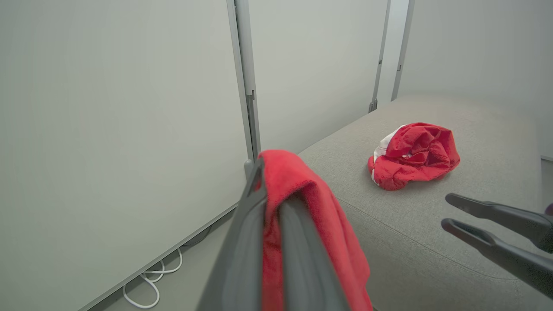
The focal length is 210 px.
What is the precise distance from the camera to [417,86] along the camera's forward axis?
1.283 m

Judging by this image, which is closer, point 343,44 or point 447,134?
point 447,134

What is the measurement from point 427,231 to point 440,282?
0.081 meters

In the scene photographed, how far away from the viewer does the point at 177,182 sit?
639 mm

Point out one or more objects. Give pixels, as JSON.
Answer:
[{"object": "red garment", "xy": [319, 216]}]

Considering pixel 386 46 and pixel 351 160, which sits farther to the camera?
pixel 386 46

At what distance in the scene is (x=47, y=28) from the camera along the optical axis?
35.5 centimetres

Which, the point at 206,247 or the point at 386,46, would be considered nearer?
the point at 206,247

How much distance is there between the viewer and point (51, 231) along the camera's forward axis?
443 millimetres

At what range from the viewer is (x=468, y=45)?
39.95 inches

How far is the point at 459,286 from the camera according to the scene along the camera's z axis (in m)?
0.318

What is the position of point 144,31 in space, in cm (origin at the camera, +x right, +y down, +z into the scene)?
(-30.2, -27.1, 46.8)

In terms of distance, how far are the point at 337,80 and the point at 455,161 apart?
2.553 feet

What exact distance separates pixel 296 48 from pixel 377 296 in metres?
0.823

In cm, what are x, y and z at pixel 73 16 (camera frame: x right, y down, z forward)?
(-39.0, -25.6, 37.6)

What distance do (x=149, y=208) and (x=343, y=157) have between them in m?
0.569

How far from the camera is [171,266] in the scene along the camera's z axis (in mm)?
710

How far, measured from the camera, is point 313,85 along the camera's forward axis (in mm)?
970
